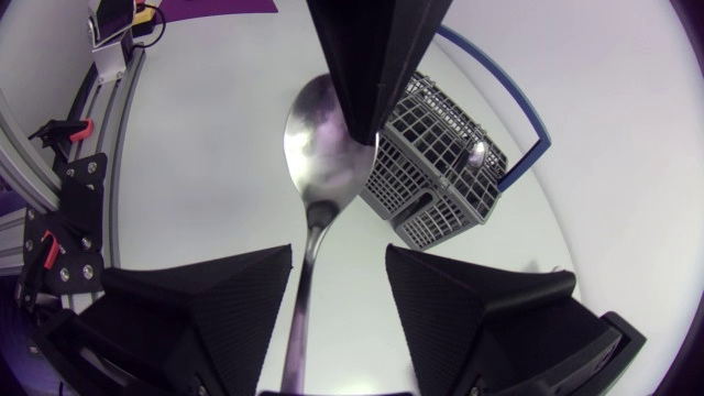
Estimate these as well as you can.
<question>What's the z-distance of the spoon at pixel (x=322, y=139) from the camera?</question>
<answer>approx. 0.12m</answer>
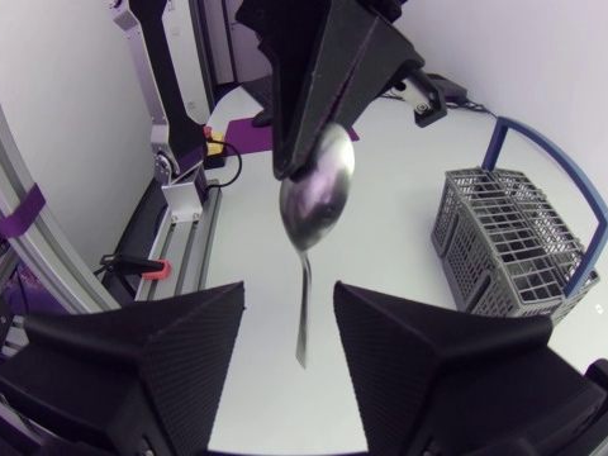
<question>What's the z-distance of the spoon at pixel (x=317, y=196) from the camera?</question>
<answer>approx. 0.09m</answer>
